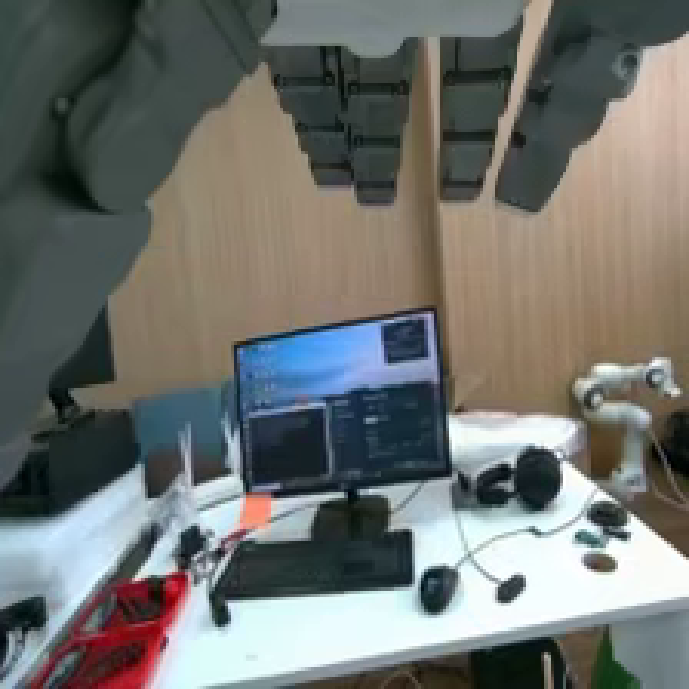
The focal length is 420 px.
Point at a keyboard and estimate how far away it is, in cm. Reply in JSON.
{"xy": [315, 564], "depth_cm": 94.2}
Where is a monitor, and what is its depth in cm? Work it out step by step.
Position in the image: (346, 413)
Edges: (237, 414), (445, 393)
Apparent span = sqrt((445 - 237)**2 + (414 - 393)**2) = 209 px
True span ~ 54.1 cm
Distance = focal length * true span / apparent span = 420 * 54.1 / 209 = 108.7 cm
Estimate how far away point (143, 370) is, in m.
2.806
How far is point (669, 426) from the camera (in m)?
2.707
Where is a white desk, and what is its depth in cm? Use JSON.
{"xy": [647, 573], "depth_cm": 78.0}
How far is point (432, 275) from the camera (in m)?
2.798
